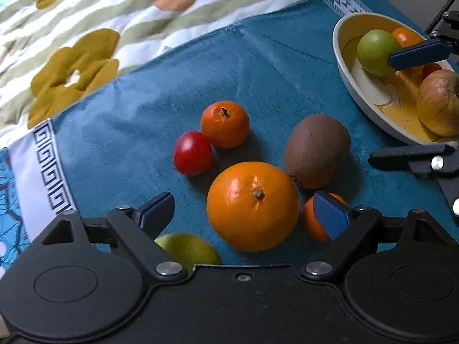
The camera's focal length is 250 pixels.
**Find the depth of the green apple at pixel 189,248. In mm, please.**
137 millimetres

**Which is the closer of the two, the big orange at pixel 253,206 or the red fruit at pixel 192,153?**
the big orange

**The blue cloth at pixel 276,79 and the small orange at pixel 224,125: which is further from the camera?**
the blue cloth

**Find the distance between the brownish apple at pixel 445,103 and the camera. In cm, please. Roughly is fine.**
19 centimetres

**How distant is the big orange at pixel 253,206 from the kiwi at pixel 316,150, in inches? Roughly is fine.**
3 inches

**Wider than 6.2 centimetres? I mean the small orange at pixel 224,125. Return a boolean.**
false

